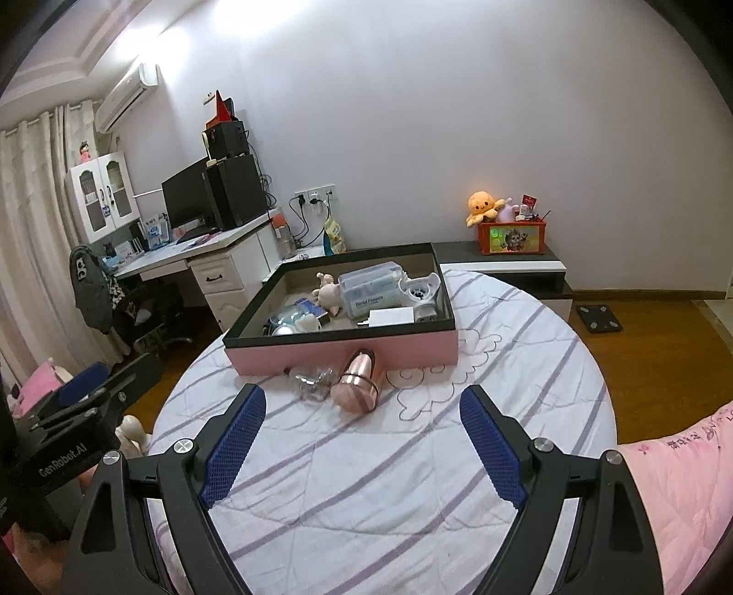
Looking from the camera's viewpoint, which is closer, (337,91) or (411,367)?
(411,367)

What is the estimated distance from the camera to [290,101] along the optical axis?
118.3cm

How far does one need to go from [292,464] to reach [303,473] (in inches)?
0.60

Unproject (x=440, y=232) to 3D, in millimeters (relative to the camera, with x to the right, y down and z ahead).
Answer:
(428, -438, 1429)

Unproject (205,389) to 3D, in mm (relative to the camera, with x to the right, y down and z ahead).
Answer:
(-211, 103, 333)

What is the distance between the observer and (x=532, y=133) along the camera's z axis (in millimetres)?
1001

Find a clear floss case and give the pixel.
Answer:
(373, 289)

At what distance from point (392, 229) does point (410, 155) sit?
42.6 centimetres

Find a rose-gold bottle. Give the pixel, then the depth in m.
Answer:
(357,382), 0.258 m

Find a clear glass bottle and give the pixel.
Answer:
(314, 382)

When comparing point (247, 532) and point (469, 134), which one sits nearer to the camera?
point (247, 532)

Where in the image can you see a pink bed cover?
(678,494)

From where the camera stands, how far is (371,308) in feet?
1.307

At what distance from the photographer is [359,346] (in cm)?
29.8

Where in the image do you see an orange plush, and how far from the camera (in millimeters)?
(485, 205), 1137 millimeters

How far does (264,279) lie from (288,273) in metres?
0.985

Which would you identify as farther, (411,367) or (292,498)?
(411,367)

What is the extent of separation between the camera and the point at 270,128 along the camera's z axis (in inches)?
50.79

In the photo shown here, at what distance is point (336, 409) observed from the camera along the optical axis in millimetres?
278

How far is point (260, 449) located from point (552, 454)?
25.7 cm

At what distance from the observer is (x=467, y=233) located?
1397 mm

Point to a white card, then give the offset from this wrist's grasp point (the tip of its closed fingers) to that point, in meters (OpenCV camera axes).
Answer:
[391,315], offset (0.032, -0.035, 0.179)

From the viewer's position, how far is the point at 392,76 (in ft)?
3.345
